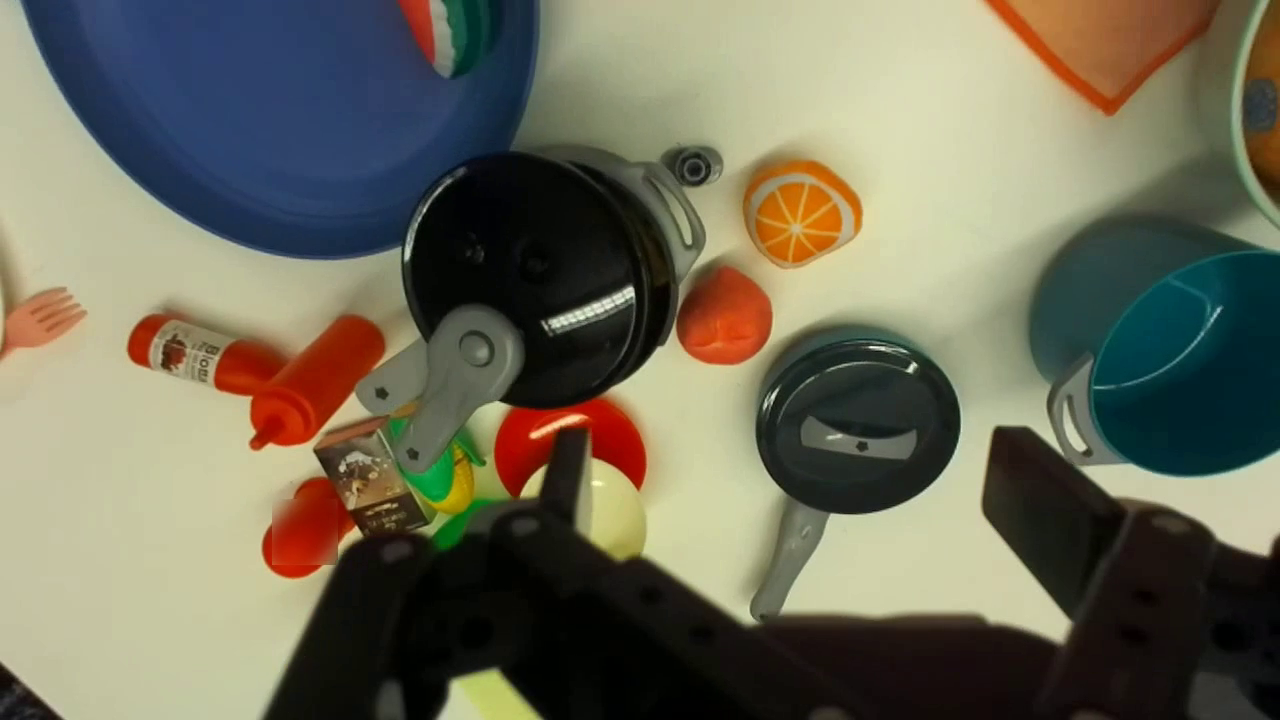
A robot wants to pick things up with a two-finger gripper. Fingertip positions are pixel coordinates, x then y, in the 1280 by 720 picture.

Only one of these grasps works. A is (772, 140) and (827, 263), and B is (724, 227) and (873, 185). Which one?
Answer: A

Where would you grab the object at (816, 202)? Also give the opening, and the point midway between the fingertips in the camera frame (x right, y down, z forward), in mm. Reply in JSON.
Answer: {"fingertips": [[798, 290], [800, 122]], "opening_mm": 89, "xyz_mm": [83, -80, 388]}

